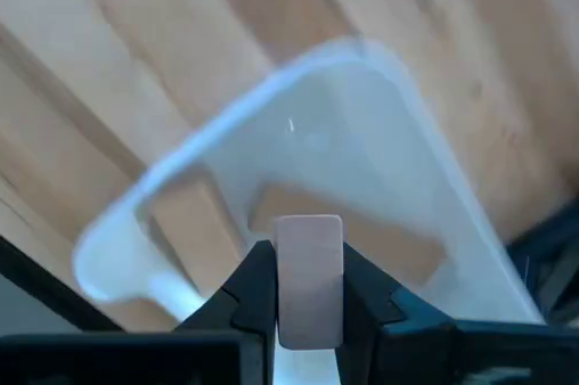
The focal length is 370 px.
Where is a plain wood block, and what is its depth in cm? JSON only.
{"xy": [307, 277], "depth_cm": 8.2}
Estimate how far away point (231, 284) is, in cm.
7.6
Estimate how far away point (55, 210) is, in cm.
21.4
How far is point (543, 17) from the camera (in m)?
0.197
